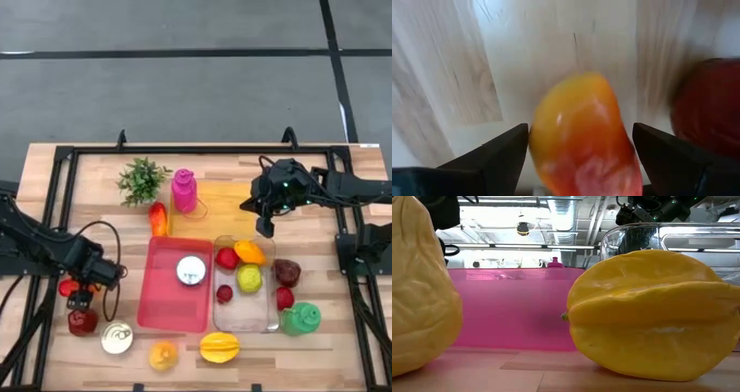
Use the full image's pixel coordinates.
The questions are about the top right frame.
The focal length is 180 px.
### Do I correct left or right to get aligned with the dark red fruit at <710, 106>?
right

